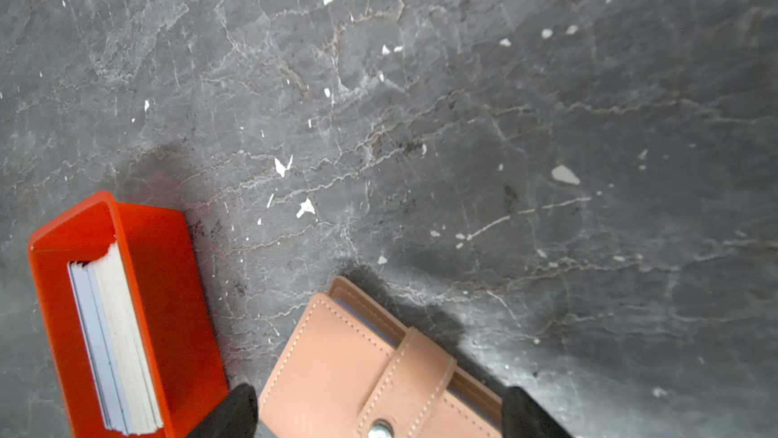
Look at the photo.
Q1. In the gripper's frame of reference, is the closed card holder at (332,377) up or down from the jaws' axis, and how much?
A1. Down 2.1 centimetres

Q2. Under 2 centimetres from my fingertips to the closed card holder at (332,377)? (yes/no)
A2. No

